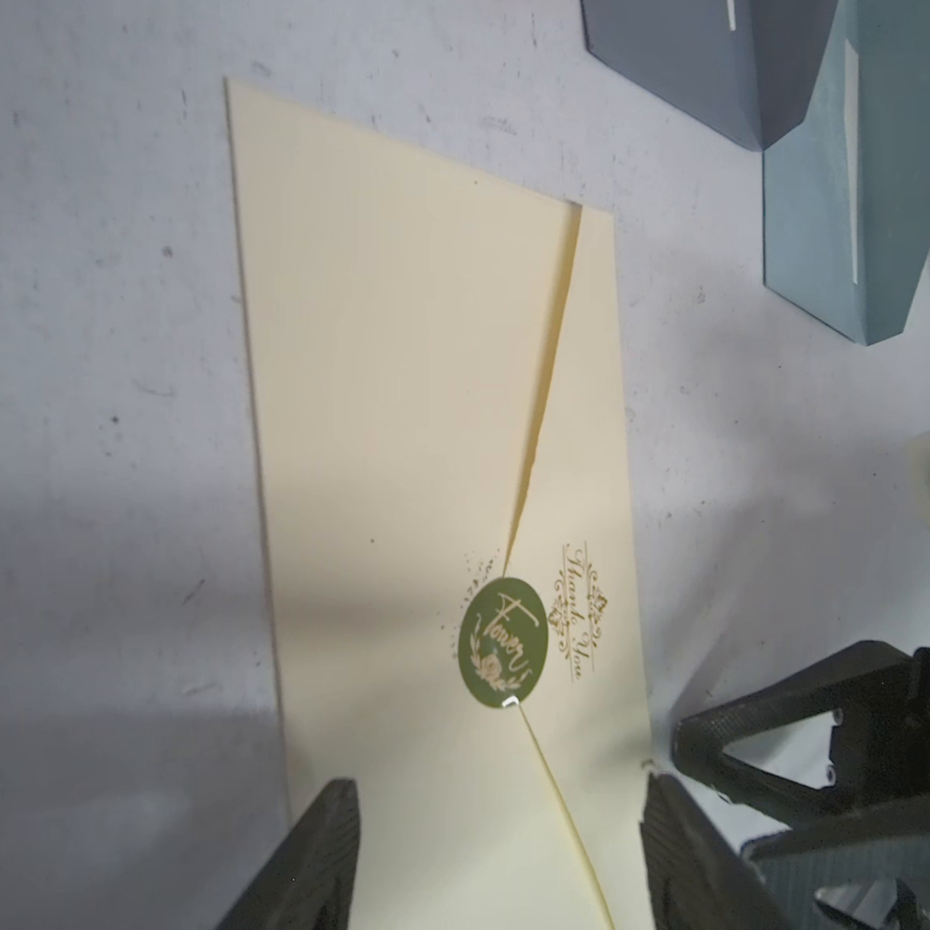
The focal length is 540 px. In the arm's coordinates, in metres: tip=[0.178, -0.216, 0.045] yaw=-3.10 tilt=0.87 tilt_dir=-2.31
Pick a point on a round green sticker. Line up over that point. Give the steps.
Round green sticker: pixel (501, 646)
Going straight down, the gripper lands at: (391, 742)
Offset right in the image ≈ 0.032 m
Offset up in the image ≈ 0.017 m
Image right, in the arm's axes = (cos(yaw), sin(yaw)) = (cos(-3.10), sin(-3.10)) = (-0.999, -0.042)
Image up, in the arm's axes = (-sin(yaw), cos(yaw)) = (0.042, -0.999)
Move = offset right * image right + offset up * image up = 0.032 * (-0.999, -0.042) + 0.017 * (0.042, -0.999) = (-0.031, -0.018) m
New position = tip + move = (0.178, -0.216) + (-0.031, -0.018) = (0.147, -0.234) m
Distance to move = sqrt((-0.031)^2 + (-0.018)^2) = 0.036 m
Lined up already (within 0.02 m)? 0.036 >= 0.02, so no
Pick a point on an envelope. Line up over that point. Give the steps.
Envelope: pixel (426, 281)
Going straight down, the gripper lands at: (391, 742)
Offset right in the image ≈ 0.006 m
Offset up in the image ≈ 0.100 m
Image right, in the arm's axes = (cos(yaw), sin(yaw)) = (cos(-3.10), sin(-3.10)) = (-0.999, -0.042)
Image up, in the arm's axes = (-sin(yaw), cos(yaw)) = (0.042, -0.999)
Move = offset right * image right + offset up * image up = 0.006 * (-0.999, -0.042) + 0.100 * (0.042, -0.999) = (-0.002, -0.100) m
New position = tip + move = (0.178, -0.216) + (-0.002, -0.100) = (0.176, -0.316) m
Distance to move = sqrt((-0.002)^2 + (-0.100)^2) = 0.100 m
Lined up already (within 0.02 m)? 0.100 >= 0.02, so no
